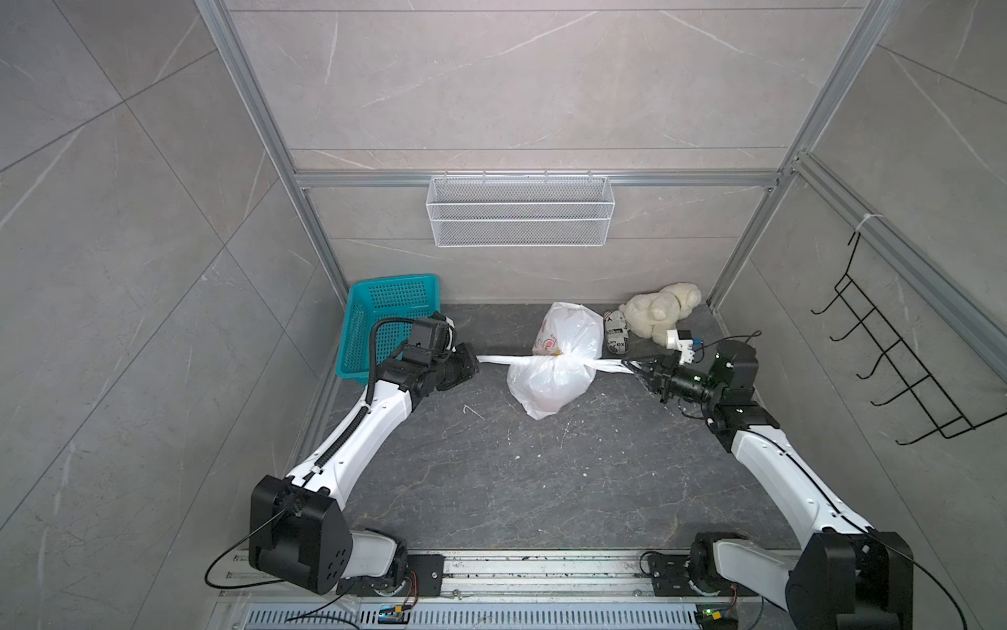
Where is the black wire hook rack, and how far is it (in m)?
(917, 380), 0.638 m
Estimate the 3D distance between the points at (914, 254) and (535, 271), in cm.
81.2
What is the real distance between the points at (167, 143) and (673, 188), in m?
1.03
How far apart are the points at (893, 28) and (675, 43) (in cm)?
38.2
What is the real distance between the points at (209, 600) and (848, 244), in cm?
139.4
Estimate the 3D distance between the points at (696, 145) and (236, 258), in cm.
103.3
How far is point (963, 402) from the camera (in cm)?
58.7
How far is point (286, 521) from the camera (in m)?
0.46
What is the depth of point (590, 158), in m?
0.92
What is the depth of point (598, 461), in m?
0.91
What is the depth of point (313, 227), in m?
1.02
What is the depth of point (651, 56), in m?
0.76
